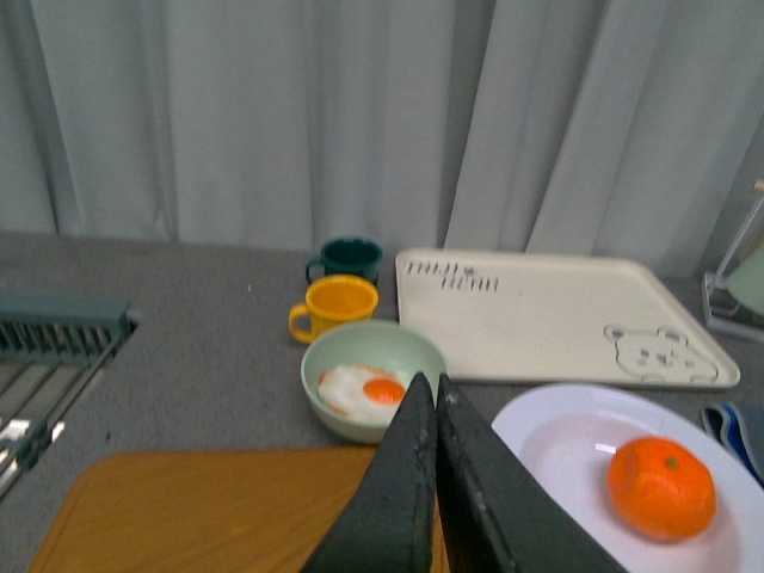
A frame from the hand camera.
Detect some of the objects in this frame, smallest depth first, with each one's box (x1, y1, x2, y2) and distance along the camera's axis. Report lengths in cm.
- orange fruit: [608, 436, 716, 541], 34.1 cm
- brown wooden board: [30, 446, 376, 573], 35.0 cm
- white plate: [492, 383, 764, 573], 43.3 cm
- fried egg: [318, 364, 408, 424], 44.2 cm
- light green bowl: [301, 320, 446, 444], 48.4 cm
- yellow mug: [289, 275, 378, 344], 52.8 cm
- green dish rack: [0, 291, 137, 500], 59.6 cm
- cream tray: [395, 248, 740, 389], 61.0 cm
- dark green mug: [306, 238, 383, 285], 61.3 cm

